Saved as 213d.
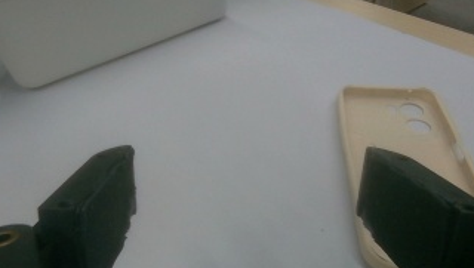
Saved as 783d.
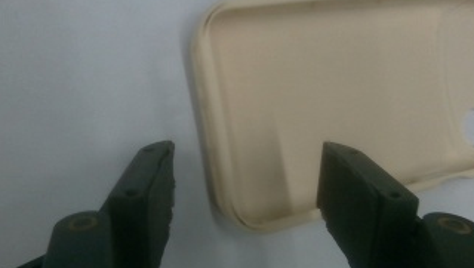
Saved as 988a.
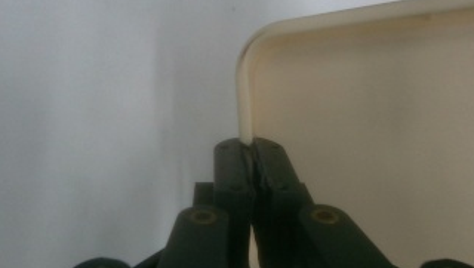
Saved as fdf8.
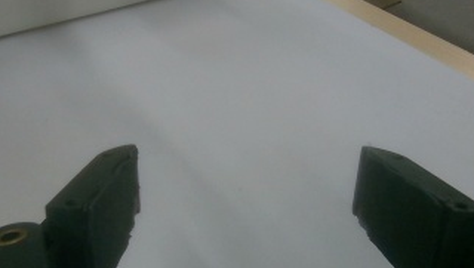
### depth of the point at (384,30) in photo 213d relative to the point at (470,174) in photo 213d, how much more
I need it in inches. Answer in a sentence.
I'd say 6.4 in.

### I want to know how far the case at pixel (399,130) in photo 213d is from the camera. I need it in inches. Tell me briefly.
10.2 in or so.

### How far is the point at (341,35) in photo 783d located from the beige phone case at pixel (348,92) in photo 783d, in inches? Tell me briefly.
Approximately 1.0 in.

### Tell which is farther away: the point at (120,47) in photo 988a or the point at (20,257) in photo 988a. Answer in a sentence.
The point at (120,47) in photo 988a is the more distant one.

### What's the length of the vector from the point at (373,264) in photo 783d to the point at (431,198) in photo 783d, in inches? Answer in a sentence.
My estimate is 4.0 in.

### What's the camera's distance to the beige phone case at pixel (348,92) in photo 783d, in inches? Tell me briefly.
Looks like 5.5 in.

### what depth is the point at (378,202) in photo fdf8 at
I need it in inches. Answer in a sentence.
It's roughly 3.5 in from the lens.

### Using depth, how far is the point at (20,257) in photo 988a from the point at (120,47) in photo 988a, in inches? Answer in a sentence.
I'd say 3.7 in.

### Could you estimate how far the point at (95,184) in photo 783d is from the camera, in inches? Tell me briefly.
Somewhere near 4.2 in.

